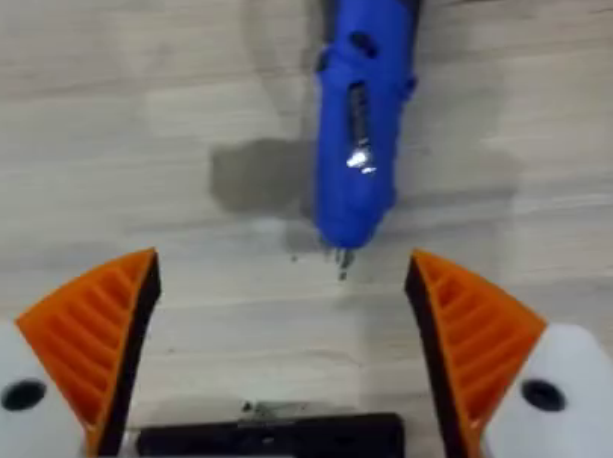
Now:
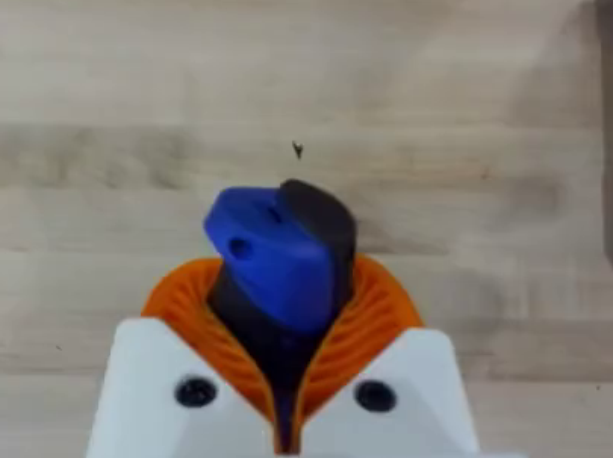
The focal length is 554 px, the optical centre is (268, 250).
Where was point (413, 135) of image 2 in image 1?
out of view
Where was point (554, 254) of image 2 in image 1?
out of view
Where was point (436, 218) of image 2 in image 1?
out of view
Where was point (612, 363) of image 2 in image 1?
out of view
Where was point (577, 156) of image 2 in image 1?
out of view
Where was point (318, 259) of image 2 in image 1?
out of view
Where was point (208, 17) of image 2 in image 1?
out of view
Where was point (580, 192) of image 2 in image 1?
out of view
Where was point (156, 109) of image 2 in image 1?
out of view
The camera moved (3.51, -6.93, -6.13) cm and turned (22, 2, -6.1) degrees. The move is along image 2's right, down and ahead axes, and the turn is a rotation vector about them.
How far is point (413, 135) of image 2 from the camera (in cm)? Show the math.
In image 1: out of view, so can't triangulate
Estimated depth ~ 41.4 cm
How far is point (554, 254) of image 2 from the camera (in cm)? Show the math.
In image 1: out of view, so can't triangulate
Estimated depth ~ 40.7 cm
